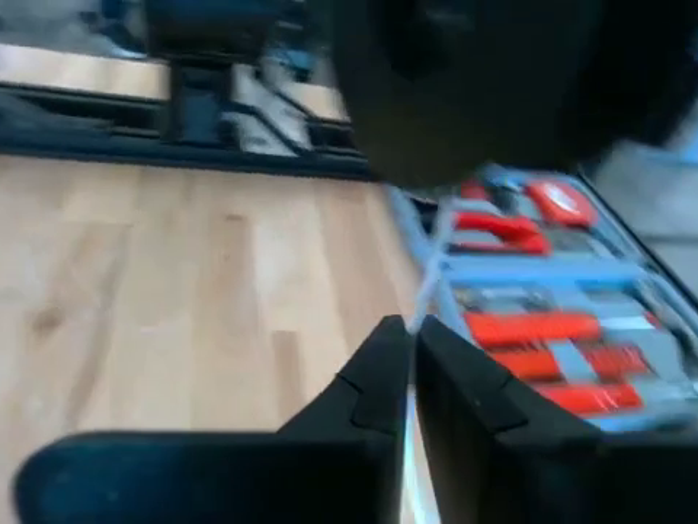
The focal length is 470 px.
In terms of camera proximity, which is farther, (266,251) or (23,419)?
(266,251)

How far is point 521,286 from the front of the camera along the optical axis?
33.3 centimetres

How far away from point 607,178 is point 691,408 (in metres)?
2.51

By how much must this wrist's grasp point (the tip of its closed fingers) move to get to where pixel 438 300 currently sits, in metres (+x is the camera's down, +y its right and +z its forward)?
(0.008, 0.045, 0.203)

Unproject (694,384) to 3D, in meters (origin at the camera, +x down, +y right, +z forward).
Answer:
(0.080, 0.224, 0.294)

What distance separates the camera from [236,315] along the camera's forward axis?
11.39 inches

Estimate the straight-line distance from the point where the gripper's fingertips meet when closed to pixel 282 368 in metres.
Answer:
0.17

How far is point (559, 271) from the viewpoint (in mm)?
345

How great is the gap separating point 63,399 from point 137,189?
0.566ft

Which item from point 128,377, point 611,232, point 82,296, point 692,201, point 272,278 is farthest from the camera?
point 692,201

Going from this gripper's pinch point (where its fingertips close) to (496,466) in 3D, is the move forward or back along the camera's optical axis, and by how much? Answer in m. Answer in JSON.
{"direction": "back", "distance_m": 0.054}

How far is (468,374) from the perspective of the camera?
7.3 centimetres

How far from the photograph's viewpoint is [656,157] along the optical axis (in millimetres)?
2761

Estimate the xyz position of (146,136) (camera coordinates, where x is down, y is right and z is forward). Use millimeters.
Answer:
(-99, -159, 374)

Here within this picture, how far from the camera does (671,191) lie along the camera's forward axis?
8.103ft

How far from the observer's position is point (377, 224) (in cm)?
38.3

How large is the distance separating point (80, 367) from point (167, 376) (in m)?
0.04

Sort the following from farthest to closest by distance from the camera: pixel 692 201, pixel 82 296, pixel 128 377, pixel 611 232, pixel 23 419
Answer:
pixel 692 201, pixel 611 232, pixel 82 296, pixel 128 377, pixel 23 419

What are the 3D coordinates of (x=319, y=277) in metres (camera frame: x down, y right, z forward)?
(0.010, -0.020, 0.327)

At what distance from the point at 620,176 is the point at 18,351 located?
2.82 m

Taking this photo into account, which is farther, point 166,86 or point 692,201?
point 692,201

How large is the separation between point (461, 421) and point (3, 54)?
1.850ft

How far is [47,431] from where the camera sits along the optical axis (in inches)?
8.64

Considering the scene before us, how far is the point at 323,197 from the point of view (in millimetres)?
395

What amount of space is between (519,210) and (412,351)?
0.36 meters

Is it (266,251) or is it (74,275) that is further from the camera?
(266,251)

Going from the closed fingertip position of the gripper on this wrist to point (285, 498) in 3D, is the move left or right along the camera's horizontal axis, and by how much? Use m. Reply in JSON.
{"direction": "left", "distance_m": 0.019}
